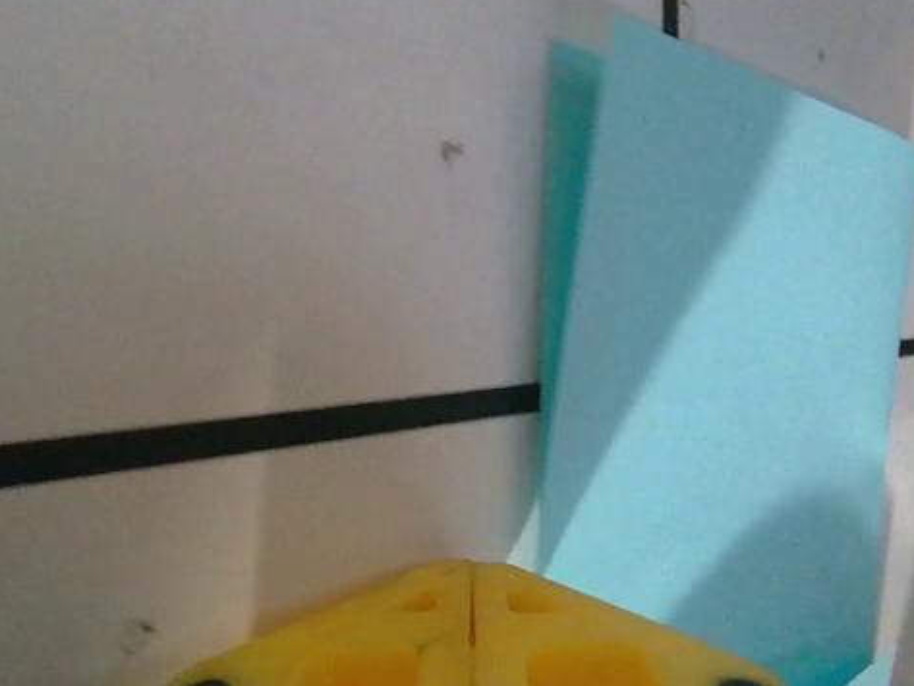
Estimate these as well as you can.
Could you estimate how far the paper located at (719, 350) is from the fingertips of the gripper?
0.058 m.

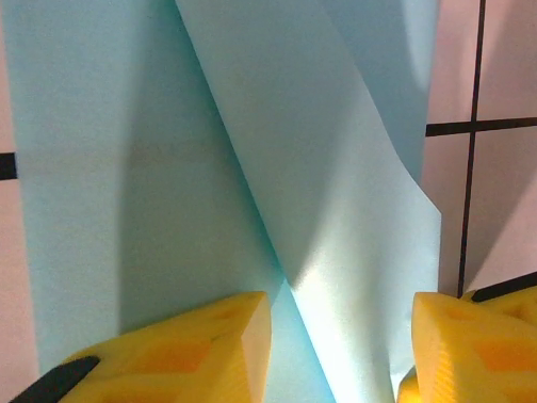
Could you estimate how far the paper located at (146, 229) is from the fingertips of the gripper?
0.045 m.

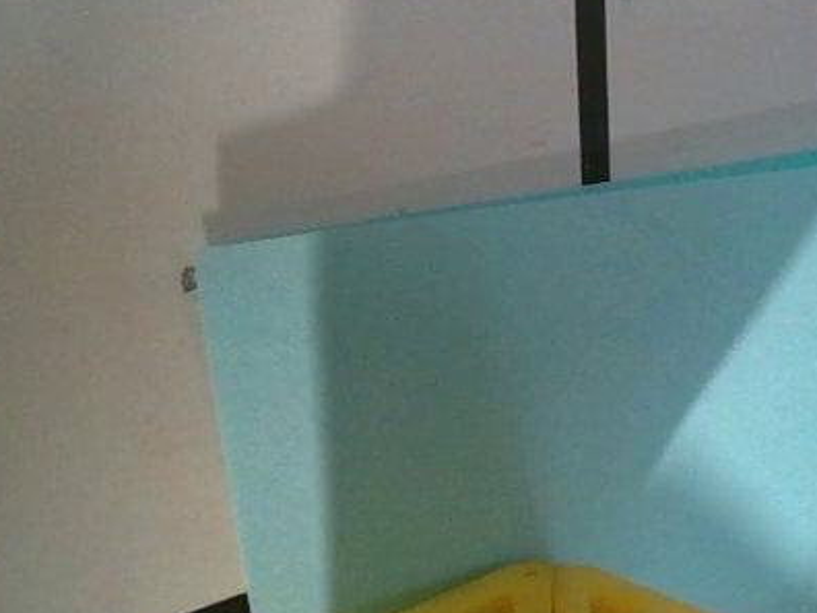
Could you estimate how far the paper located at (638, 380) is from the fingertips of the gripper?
0.028 m.

